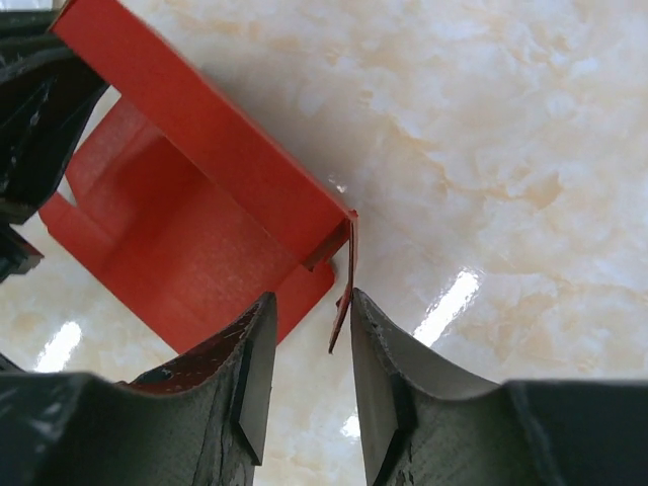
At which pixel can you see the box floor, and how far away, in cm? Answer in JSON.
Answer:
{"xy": [182, 253], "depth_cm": 23.1}

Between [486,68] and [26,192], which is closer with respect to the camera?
[26,192]

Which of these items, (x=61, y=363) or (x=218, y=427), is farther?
(x=61, y=363)

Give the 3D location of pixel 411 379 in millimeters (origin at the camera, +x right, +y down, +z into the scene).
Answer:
(16, 24, 72)

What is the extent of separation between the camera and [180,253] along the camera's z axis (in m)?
0.231

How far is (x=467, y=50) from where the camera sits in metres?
0.206

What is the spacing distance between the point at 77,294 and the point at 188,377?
0.219m

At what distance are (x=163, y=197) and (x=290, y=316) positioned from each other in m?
0.101

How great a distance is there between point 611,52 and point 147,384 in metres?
0.250

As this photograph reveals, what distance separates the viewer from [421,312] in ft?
0.729

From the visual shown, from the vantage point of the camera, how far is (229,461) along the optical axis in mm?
69

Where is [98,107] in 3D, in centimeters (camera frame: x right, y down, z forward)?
(-13.4, -8.2, 23.4)

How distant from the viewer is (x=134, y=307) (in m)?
0.236

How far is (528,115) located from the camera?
205 mm

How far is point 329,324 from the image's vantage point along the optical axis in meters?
0.229

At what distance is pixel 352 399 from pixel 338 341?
0.036 m

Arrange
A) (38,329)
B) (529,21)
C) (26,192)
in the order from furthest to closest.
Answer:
(38,329)
(529,21)
(26,192)

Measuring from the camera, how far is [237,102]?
22.3 centimetres
